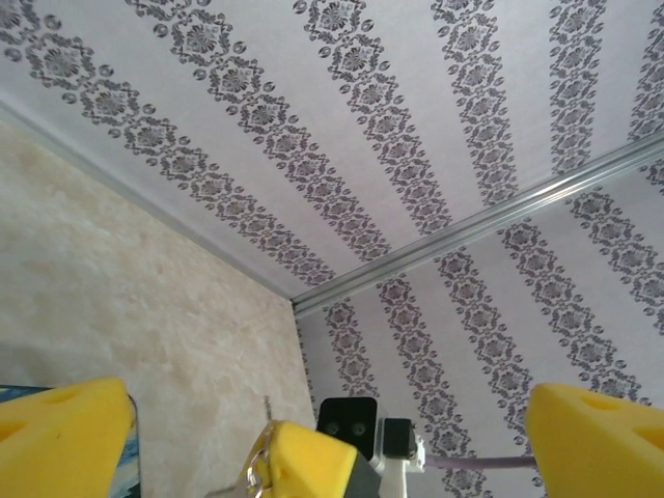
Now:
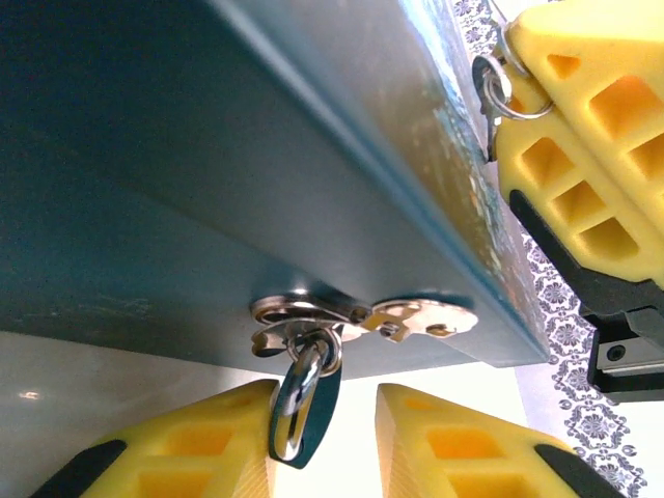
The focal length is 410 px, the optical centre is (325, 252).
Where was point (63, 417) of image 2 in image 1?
out of view
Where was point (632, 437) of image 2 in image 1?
out of view
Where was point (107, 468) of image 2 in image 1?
on the gripper
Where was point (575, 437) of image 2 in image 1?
out of view
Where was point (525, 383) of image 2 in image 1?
out of view
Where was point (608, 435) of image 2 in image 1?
out of view
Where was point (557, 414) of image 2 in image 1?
out of view
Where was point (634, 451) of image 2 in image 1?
out of view
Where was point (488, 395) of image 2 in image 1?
out of view
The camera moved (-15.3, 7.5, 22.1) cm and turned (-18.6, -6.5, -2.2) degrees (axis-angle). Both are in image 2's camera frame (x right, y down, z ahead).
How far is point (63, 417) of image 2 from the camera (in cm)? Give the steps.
In image 1: out of view, so can't triangulate
Depth by eye ≈ 7.4 cm
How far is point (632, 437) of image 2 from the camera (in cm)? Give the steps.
In image 1: out of view, so can't triangulate
Depth by eye ≈ 50.0 cm
